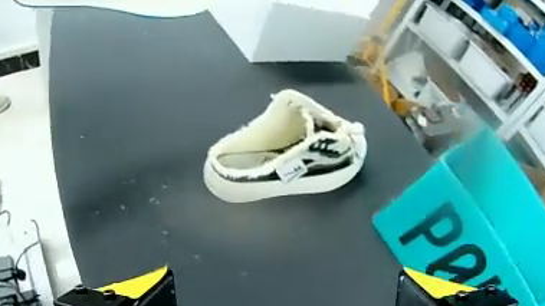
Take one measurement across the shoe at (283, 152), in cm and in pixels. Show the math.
True span ~ 13.3 cm
Endpoints: (277, 94), (289, 194)
Apparent span = sqrt((289 - 277)**2 + (194 - 94)**2) = 101 px
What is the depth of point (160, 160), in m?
0.366
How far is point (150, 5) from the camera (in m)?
0.252
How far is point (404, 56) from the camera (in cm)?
238.2
